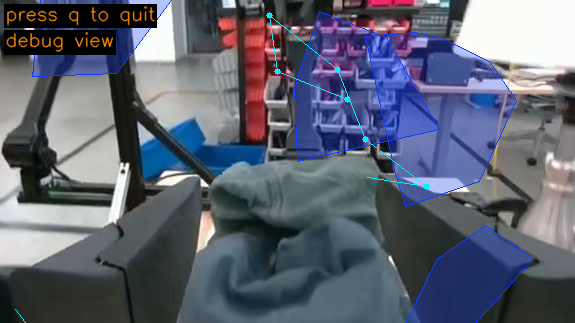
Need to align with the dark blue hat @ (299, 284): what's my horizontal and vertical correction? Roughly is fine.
23 mm to the right, 139 mm down
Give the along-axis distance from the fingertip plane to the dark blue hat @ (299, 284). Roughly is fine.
109 mm
